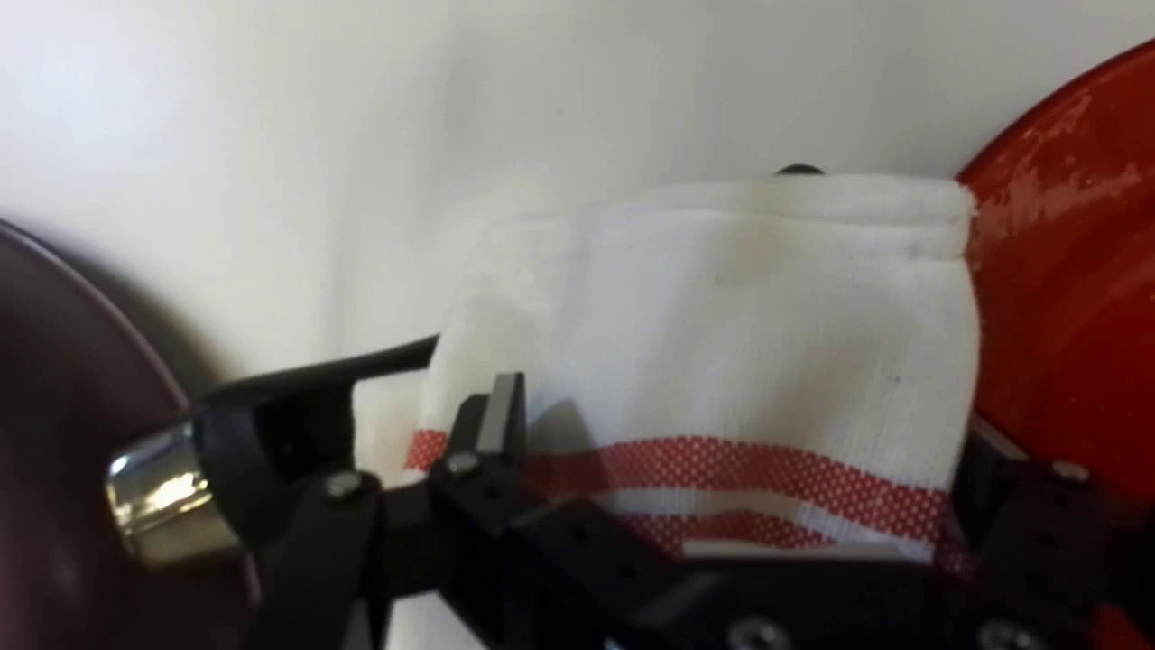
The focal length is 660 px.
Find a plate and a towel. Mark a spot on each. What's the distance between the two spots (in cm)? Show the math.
Plate: pixel (90, 391), depth: about 18.1 cm
Towel: pixel (732, 321), depth: about 13.6 cm
Difference in the image plane: about 16.6 cm
Depth difference = 18.1 - 13.6 = 4.5 cm
Distance = sqrt(difference in the image plane^2 + depth difference^2) = sqrt(16.6^2 + 4.5^2) = 17.2 cm
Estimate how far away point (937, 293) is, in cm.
13.0
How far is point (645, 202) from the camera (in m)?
0.15
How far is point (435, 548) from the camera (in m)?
0.11
